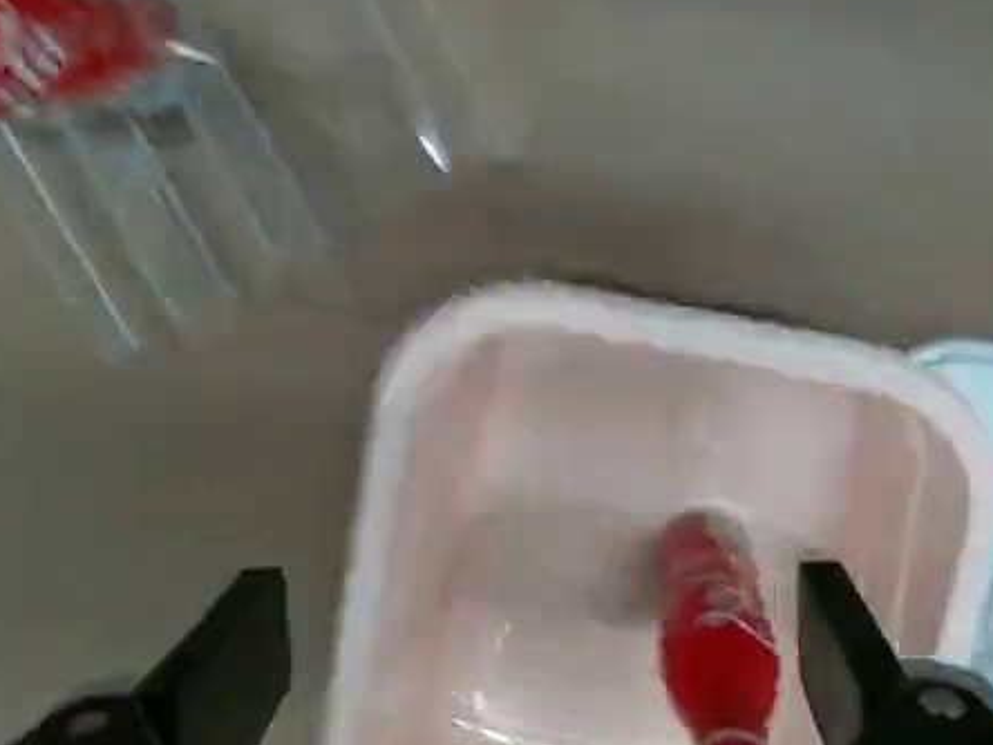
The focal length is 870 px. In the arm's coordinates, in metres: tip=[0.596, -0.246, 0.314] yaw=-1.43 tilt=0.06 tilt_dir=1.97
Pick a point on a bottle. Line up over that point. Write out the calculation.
Bottle: pixel (716, 636)
Where the gripper would land: (616, 294)
Offset right in the image: about 0.045 m
Offset up in the image: about -0.127 m
Image right, in the arm's axes = (cos(yaw), sin(yaw)) = (cos(-1.43), sin(-1.43)) = (0.140, -0.990)
Image up, in the arm's axes = (-sin(yaw), cos(yaw)) = (0.990, 0.140)
Move = offset right * image right + offset up * image up = 0.045 * (0.140, -0.990) + (-0.127) * (0.990, 0.140) = (-0.119, -0.062) m
Target = tip + move = (0.596, -0.246) + (-0.119, -0.062) = (0.477, -0.308) m
Distance to move = sqrt((-0.119)^2 + (-0.062)^2) = 0.134 m
Lined up already (within 0.02 m)? 0.134 >= 0.02, so no
